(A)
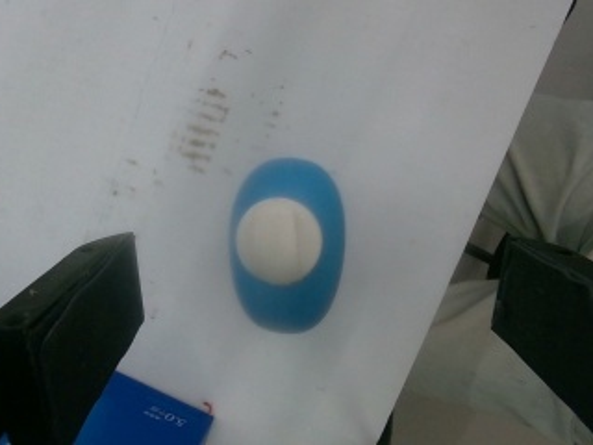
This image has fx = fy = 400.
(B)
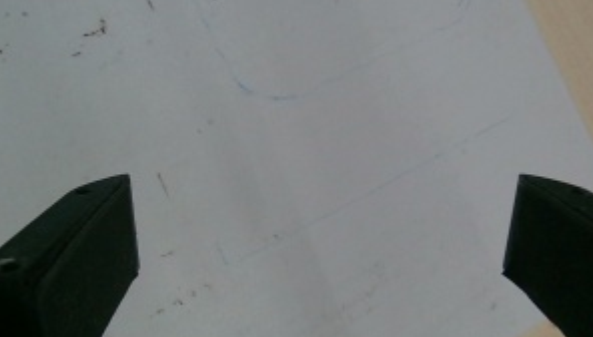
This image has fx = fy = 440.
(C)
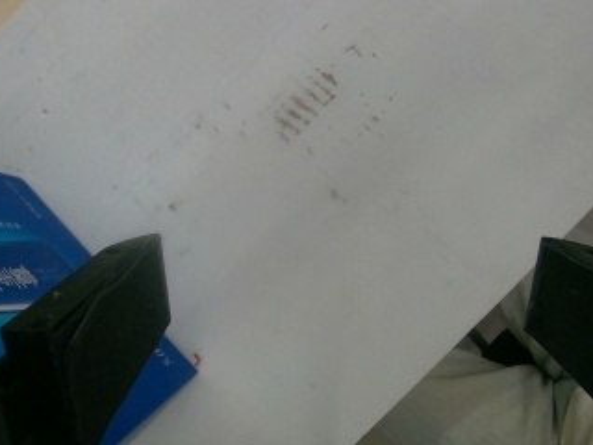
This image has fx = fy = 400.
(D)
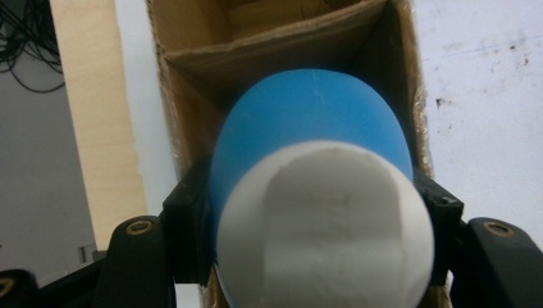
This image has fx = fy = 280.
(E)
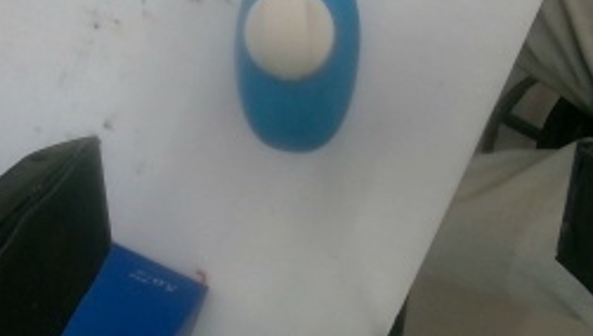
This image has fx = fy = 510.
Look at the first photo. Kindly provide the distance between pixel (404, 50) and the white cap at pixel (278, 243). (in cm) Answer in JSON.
{"estimate_cm": 25.1}
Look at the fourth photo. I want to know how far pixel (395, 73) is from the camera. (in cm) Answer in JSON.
{"estimate_cm": 11.2}
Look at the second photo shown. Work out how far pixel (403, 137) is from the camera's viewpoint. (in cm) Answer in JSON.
{"estimate_cm": 27.6}
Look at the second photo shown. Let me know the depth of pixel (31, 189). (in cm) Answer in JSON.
{"estimate_cm": 23.6}
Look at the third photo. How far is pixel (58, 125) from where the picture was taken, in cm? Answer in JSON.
{"estimate_cm": 37.9}
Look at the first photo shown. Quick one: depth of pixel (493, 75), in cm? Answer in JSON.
{"estimate_cm": 32.6}
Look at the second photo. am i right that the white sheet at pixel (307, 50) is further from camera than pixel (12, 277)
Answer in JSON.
{"estimate": true}
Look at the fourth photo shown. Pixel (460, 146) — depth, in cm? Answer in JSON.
{"estimate_cm": 25.4}
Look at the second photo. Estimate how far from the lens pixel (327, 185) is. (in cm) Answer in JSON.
{"estimate_cm": 26.5}
